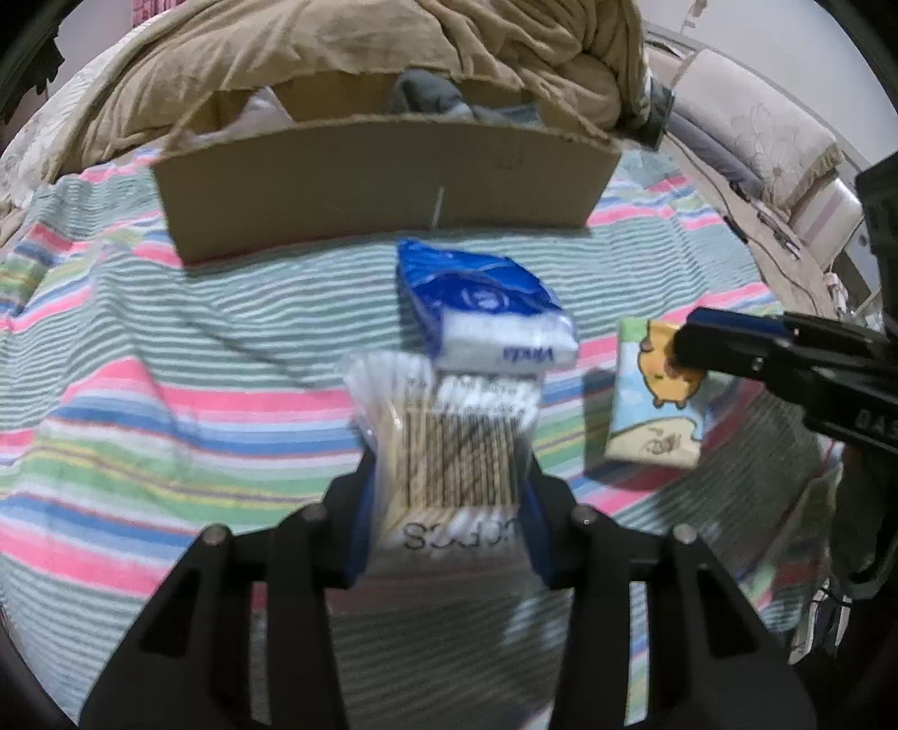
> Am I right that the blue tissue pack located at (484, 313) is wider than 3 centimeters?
yes
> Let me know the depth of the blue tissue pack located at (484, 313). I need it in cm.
Somewhere near 10.1 centimeters.
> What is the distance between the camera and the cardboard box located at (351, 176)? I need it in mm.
Approximately 135 millimeters.
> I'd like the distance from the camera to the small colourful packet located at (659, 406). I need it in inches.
About 4.8 inches from the camera.
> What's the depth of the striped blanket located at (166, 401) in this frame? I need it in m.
The striped blanket located at (166, 401) sits about 0.103 meters away.
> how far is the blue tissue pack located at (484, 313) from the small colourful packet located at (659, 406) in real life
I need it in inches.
Approximately 3.4 inches.
